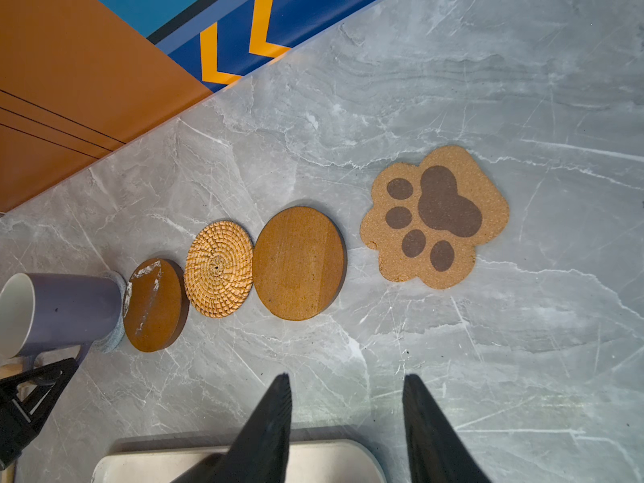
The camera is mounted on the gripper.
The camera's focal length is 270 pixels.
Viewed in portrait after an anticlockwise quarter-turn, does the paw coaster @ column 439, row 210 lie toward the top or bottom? top
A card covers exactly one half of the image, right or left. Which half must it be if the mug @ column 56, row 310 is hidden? left
